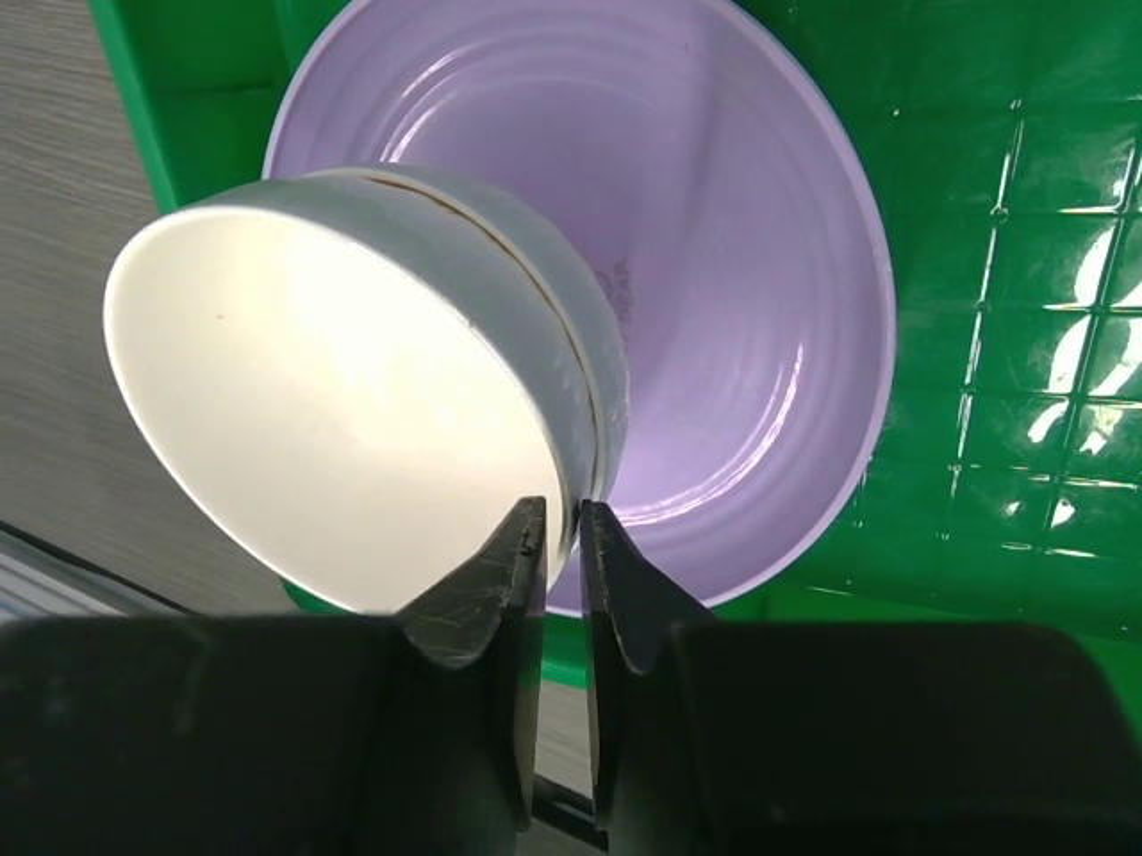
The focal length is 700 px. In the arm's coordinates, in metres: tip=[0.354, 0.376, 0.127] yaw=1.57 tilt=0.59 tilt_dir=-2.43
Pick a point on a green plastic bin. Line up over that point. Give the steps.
Green plastic bin: at (989, 111)
Where the gripper would land: (560, 511)
Error right in the picture ≈ 0.072 m
Error up in the picture ≈ 0.078 m
Picture right, in the arm's axes = (cos(yaw), sin(yaw)) = (cos(1.57), sin(1.57)) = (0.001, 1.000)
Picture up, in the arm's axes = (-sin(yaw), cos(yaw)) = (-1.000, 0.001)
Move = error right * picture right + error up * picture up = 0.072 * (0.001, 1.000) + 0.078 * (-1.000, 0.001) = (-0.078, 0.072) m
Target = tip + move = (0.354, 0.376) + (-0.078, 0.072) = (0.276, 0.448) m
Distance to move = sqrt((-0.078)^2 + 0.072^2) = 0.106 m
Lined up before the move (within 0.02 m)? 0.106 >= 0.02, so no
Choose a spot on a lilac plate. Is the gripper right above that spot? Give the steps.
Lilac plate: at (655, 125)
Where the gripper would land: (560, 511)
Error right in the picture ≈ -0.008 m (as if seen from straight overhead; perspective puts the point's pixel right of the landing spot)
Error up in the picture ≈ 0.073 m
Picture right, in the arm's axes = (cos(yaw), sin(yaw)) = (cos(1.57), sin(1.57)) = (0.001, 1.000)
Picture up, in the arm's axes = (-sin(yaw), cos(yaw)) = (-1.000, 0.001)
Move = error right * picture right + error up * picture up = -0.008 * (0.001, 1.000) + 0.073 * (-1.000, 0.001) = (-0.073, -0.008) m
Target = tip + move = (0.354, 0.376) + (-0.073, -0.008) = (0.281, 0.368) m
Distance to move = sqrt((-0.073)^2 + (-0.008)^2) = 0.073 m
Lined up (within 0.02 m)? 0.073 >= 0.02, so no
